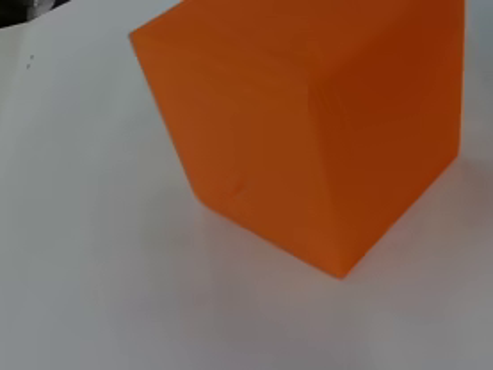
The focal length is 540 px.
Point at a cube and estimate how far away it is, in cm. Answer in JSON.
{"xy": [314, 125], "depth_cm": 20.1}
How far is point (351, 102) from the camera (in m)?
0.21
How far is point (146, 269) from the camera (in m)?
0.28
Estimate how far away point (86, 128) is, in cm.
39.2
